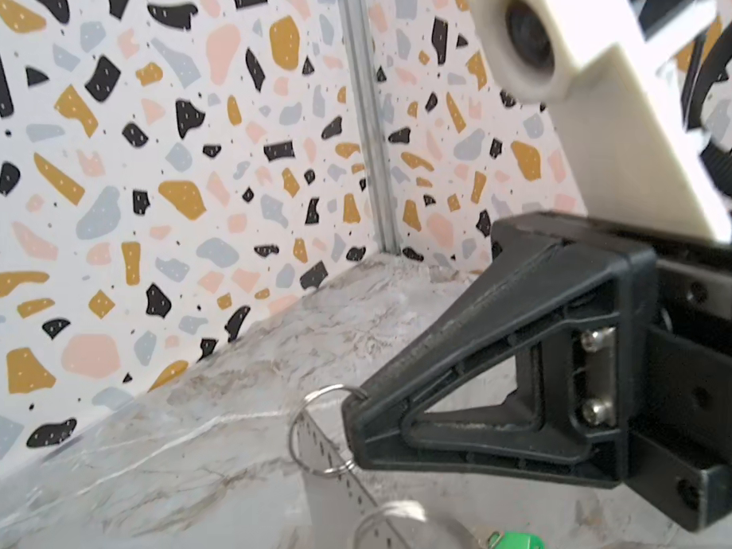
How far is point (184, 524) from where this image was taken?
496 millimetres

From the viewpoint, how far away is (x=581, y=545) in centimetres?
38.7

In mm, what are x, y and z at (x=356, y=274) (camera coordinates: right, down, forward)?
(-8, 3, 888)

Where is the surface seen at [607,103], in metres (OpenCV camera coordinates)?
(0.064, -0.042, 0.134)

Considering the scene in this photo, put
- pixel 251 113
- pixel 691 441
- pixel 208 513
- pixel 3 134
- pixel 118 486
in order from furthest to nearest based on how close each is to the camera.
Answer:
pixel 251 113 → pixel 3 134 → pixel 118 486 → pixel 208 513 → pixel 691 441

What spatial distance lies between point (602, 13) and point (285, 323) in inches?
27.20

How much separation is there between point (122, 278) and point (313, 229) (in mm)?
289

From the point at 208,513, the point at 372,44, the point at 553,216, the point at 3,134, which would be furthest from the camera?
the point at 372,44

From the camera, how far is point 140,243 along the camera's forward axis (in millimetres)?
701

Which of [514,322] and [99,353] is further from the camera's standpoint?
[99,353]

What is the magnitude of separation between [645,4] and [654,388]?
0.299ft

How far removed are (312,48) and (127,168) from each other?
1.032 feet

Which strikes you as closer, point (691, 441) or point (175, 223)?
point (691, 441)

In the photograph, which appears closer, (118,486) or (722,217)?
(722,217)

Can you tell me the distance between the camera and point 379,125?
91.9 cm

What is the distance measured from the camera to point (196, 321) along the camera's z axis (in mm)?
768

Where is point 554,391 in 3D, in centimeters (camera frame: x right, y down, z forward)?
(5.5, 3.2, 14.7)

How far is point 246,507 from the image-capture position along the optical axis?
1.632ft

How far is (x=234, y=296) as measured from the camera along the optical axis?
801mm

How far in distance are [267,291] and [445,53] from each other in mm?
421

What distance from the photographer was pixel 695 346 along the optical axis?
0.122m

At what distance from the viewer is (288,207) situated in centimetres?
84.6

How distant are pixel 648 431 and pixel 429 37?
0.753 m
